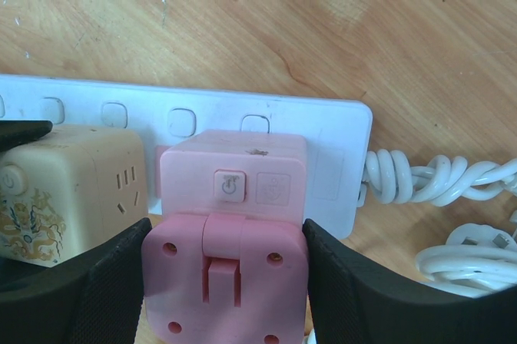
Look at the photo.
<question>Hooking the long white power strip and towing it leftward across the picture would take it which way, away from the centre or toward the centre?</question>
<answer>Away from the centre.</answer>
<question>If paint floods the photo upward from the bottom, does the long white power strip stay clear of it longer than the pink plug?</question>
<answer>Yes.</answer>
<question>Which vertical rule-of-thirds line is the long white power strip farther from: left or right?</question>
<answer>Right.</answer>
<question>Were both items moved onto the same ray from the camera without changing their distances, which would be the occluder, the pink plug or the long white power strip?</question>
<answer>The pink plug.</answer>
